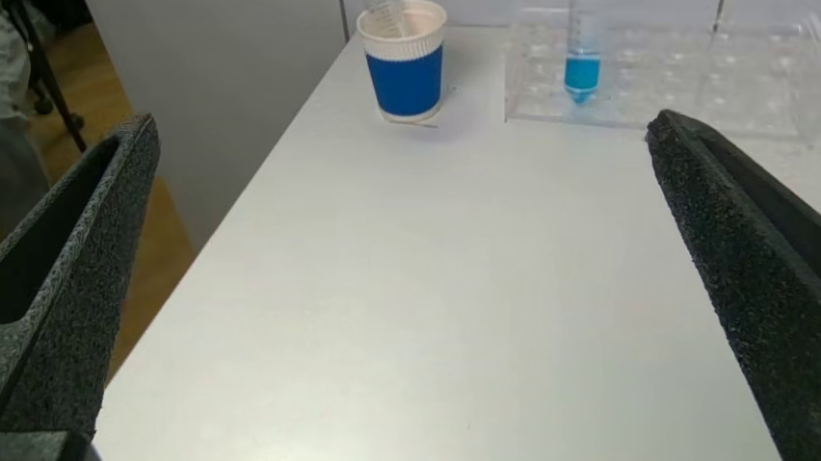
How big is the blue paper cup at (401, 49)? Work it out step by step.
True span ≈ 11.7 cm
Opposite edges: (401, 0), (401, 121)
Apparent span = 121 - 0 = 121 px
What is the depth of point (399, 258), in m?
0.46
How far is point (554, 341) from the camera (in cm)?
38.6
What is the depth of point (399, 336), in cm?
40.4
